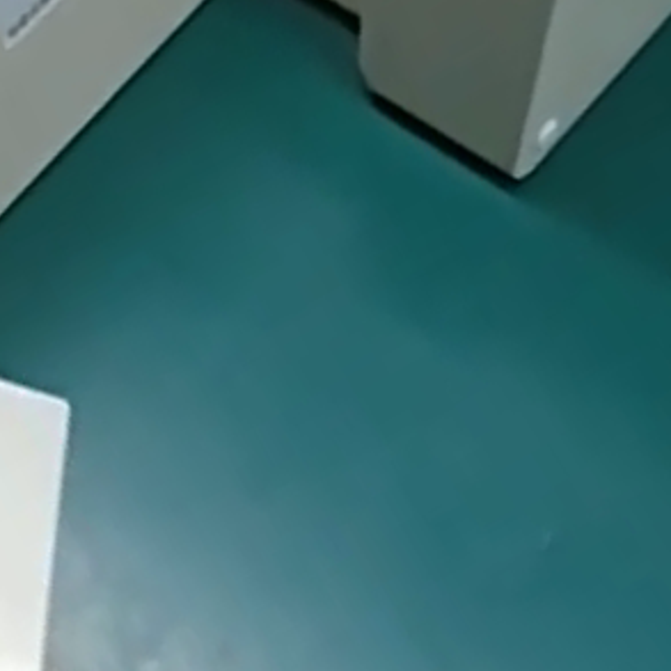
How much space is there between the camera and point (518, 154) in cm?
39.3

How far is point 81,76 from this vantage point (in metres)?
0.400

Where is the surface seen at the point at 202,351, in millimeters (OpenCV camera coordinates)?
(-34, 4, 391)

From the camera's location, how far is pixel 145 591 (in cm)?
36.0

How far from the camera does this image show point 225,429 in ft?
1.259

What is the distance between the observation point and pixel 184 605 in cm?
36.1

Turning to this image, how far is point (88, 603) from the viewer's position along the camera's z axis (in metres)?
0.356

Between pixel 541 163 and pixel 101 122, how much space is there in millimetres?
121

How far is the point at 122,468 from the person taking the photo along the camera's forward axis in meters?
0.372

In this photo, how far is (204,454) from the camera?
1.246 feet

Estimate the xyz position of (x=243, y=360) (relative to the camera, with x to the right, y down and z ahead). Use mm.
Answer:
(-24, 6, 392)

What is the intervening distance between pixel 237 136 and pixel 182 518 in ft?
0.355

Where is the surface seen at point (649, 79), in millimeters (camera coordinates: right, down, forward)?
(86, -71, 422)

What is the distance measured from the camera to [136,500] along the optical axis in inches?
14.54
